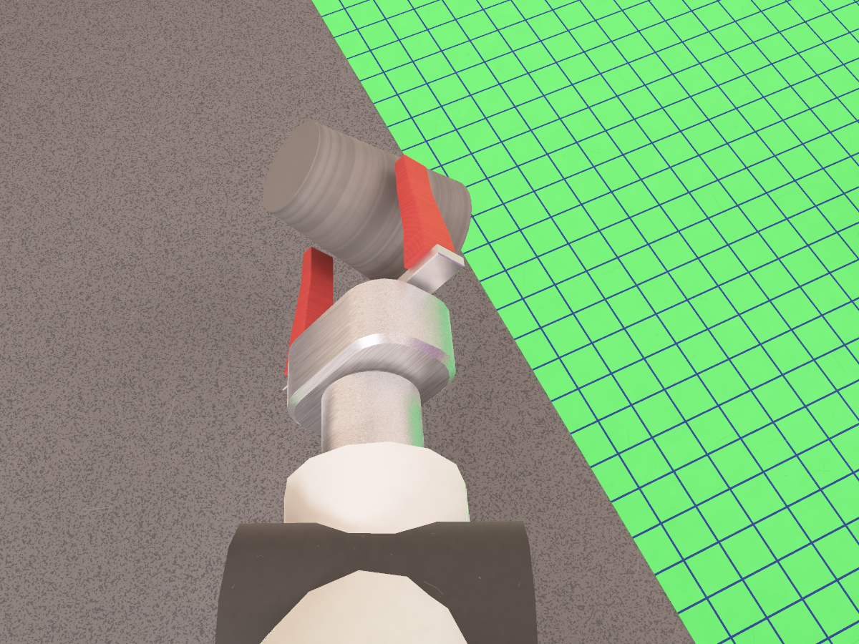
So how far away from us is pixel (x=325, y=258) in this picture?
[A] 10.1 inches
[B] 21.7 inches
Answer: [B] 21.7 inches
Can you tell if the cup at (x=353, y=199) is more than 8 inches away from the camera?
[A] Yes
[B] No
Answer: [A] Yes
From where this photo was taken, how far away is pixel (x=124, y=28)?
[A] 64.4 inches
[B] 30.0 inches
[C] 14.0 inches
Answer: [B] 30.0 inches
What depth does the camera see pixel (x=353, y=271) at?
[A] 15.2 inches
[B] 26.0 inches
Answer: [B] 26.0 inches
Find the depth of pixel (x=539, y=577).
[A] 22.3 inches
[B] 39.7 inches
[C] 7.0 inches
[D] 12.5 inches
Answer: [A] 22.3 inches
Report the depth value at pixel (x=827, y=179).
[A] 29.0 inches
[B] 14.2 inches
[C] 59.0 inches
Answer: [C] 59.0 inches
